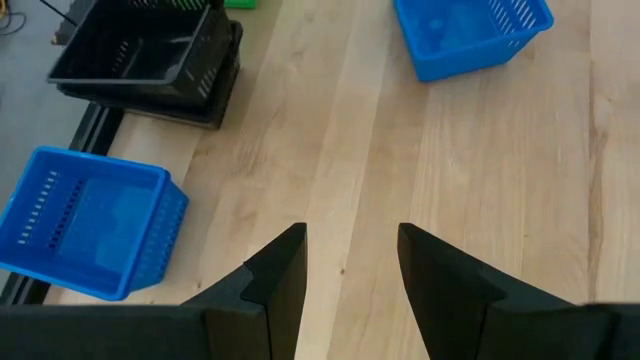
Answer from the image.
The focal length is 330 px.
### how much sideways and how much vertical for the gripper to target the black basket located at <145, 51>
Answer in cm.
22.4 centimeters left, 7.3 centimeters up

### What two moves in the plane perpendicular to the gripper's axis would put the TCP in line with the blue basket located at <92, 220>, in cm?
25.7 centimeters left, 9.9 centimeters down

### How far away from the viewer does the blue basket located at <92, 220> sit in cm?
34.2 centimeters

